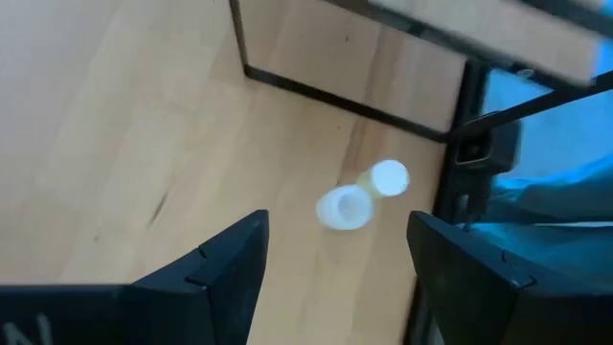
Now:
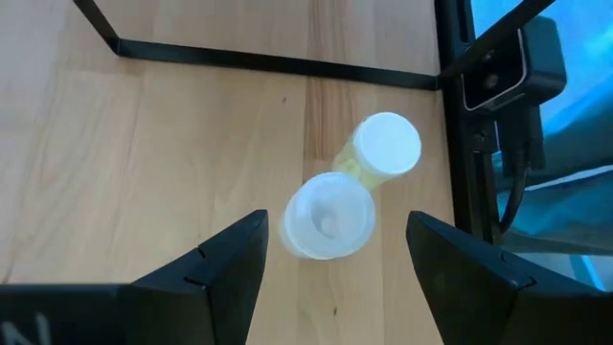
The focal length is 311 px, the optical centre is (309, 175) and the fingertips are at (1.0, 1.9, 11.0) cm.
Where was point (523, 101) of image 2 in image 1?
[487, 169]
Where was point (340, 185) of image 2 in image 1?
[357, 193]
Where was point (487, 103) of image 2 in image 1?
[467, 163]
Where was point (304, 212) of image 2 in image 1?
[333, 203]
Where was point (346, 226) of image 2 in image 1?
[356, 215]
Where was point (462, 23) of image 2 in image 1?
[475, 101]
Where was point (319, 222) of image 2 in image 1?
[341, 210]
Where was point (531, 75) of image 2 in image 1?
[493, 156]
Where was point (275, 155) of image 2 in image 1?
[324, 163]
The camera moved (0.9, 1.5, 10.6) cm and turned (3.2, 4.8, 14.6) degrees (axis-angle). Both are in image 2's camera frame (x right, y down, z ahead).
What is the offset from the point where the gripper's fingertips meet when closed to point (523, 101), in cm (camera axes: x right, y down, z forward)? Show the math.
Match in image 1: (487, 169)
Lens distortion: small
Without the rotation = (487, 169) rotated by (-3.2, -4.8, -14.6) degrees = (449, 147)
Disparity in x = 449 − 523 = -74 px
Pixels from centre = 449 − 309 = 140 px
Depth = (focal length × move right − pixels from centre × move ahead) ÷ disparity = (311 × 0.9 − 140 × 10.6) ÷ (-74) = (279.9 − 1484) ÷ (-74) = -1204.1 ÷ (-74) = 16.3 cm
Right of the camera ≈ 11.4 cm
Down from the camera ≈ -3.9 cm
From the fingertips = (right, down, depth) − fingertips = (11.4, -3.9, 16.3) − (1.0, 1.9, 11.0) = (10.4, -5.8, 5.3) cm
Between the fingers? no
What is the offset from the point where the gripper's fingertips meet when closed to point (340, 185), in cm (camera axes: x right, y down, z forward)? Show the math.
Match in image 1: (357, 193)
Lens distortion: small, but the shift is too small to rely on once the turn is undone
Depth by eye ≈ 11.9 cm
Right of the camera = (x − centre x) × depth ÷ focal length = (340 − 309) × 11.9 ÷ 311 = 1.2 cm
Down from the camera = (y − centre y) × depth ÷ focal length = (185 − 175) × 11.9 ÷ 311 = 0.4 cm
From the fingertips = (right, down, depth) − fingertips = (1.2, 0.4, 11.9) − (1.0, 1.9, 11.0) = (0.2, -1.5, 0.9) cm
Between the fingers? maybe
